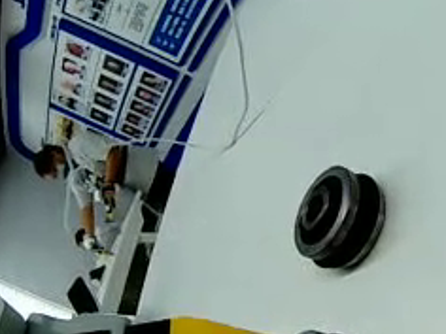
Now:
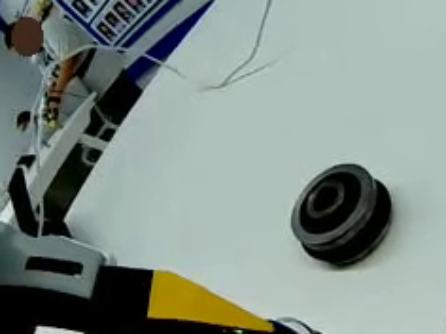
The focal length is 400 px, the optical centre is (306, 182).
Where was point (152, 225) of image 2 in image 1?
[201, 291]
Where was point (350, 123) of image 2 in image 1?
[335, 132]
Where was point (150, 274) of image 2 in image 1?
[168, 322]
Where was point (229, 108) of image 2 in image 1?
[242, 161]
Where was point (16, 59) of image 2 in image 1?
[54, 183]
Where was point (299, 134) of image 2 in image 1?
[298, 161]
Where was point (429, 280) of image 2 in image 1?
[429, 252]
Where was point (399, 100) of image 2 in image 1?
[370, 93]
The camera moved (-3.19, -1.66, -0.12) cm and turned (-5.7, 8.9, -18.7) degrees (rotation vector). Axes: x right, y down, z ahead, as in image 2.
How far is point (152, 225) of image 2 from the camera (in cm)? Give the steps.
Match in image 1: (201, 291)
Lens distortion: too large to triangulate
Depth by eye ≈ 33.0 cm
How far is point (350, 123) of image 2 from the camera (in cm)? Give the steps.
Match in image 1: (335, 132)
Lens distortion: small
Corrected for the turn = (335, 132) rotated by (5.7, -8.9, 18.7) degrees = (295, 94)
Shift in x = 295 - 350 = -55 px
Pixels from centre = 295 - 306 = -11 px
Depth = (focal length * move right - pixels from centre * move ahead) / shift = (400 * (-3.19) - (-11) * (-0.12)) / (-55) = (-1276 - 1.32) / (-55) = -1277.32 / (-55) = 23.2 cm
